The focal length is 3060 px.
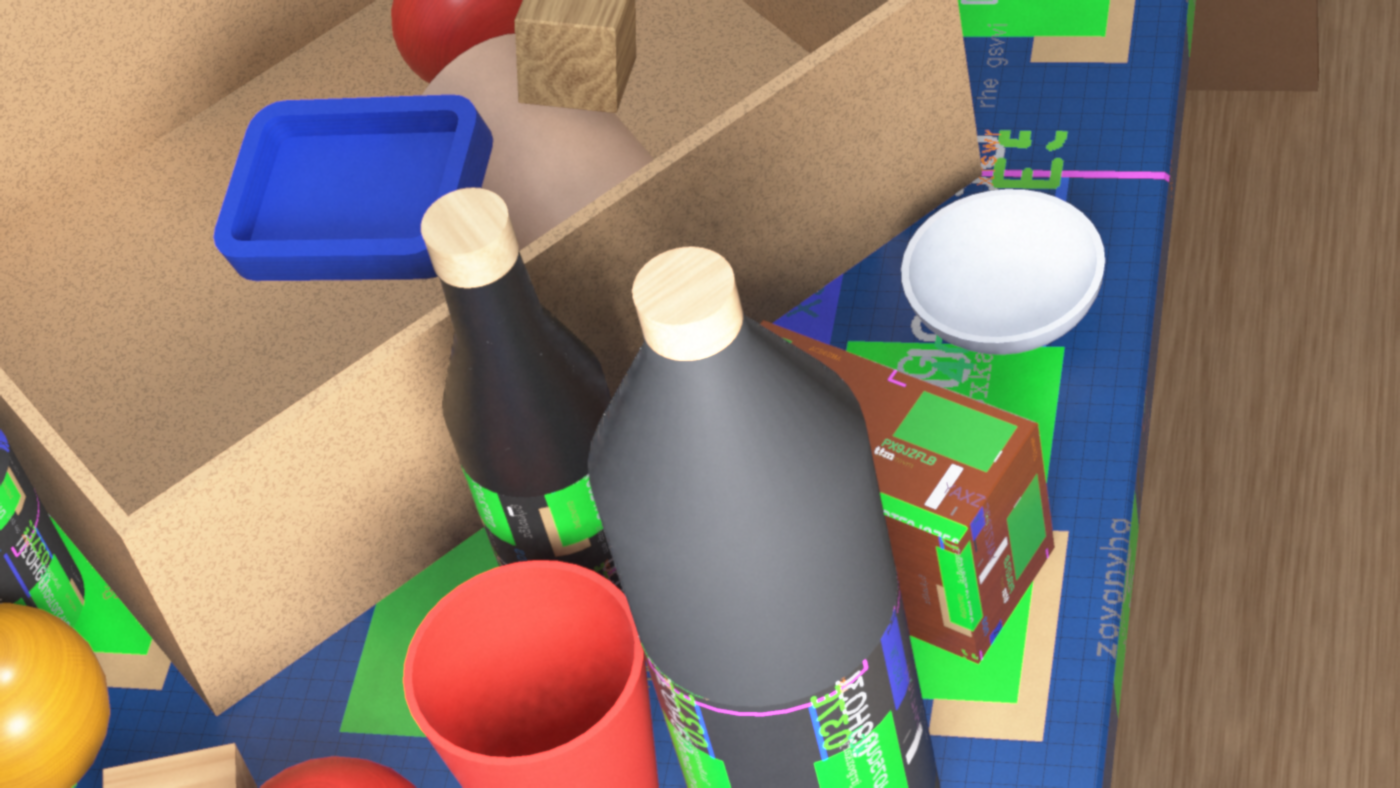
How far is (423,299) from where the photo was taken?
4.355ft

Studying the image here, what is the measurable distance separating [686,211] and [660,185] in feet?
0.08

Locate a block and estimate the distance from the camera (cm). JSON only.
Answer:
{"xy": [575, 52], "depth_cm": 124.5}

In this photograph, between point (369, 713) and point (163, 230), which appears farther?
point (163, 230)

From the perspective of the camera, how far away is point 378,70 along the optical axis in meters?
1.42

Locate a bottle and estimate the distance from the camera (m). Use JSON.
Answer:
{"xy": [755, 549], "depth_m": 0.921}

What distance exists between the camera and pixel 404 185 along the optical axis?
126.1 centimetres

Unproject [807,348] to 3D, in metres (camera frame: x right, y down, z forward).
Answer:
(0.041, -0.017, 1.172)

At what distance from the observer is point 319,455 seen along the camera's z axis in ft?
3.80

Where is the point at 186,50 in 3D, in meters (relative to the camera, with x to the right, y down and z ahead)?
(-0.235, -0.157, 1.399)

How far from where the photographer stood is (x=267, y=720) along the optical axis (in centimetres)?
120.4

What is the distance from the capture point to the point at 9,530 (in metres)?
1.19

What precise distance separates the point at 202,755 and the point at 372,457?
0.429 ft

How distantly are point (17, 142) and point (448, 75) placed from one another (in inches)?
8.60

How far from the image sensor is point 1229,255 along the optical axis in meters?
2.30

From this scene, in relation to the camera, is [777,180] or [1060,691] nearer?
[1060,691]

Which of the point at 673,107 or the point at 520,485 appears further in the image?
the point at 673,107

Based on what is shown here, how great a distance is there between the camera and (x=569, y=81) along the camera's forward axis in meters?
1.25

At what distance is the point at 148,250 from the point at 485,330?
1.204 ft
